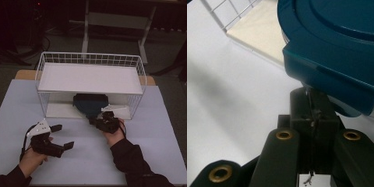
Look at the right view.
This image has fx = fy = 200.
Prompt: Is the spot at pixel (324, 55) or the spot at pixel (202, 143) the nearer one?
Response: spot at pixel (324, 55)

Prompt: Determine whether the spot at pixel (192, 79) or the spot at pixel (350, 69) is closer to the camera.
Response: spot at pixel (350, 69)

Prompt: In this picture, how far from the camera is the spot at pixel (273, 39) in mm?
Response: 221

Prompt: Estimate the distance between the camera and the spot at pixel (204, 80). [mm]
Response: 245

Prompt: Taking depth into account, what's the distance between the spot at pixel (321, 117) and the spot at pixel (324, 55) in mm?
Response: 27

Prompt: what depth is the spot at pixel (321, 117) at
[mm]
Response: 76

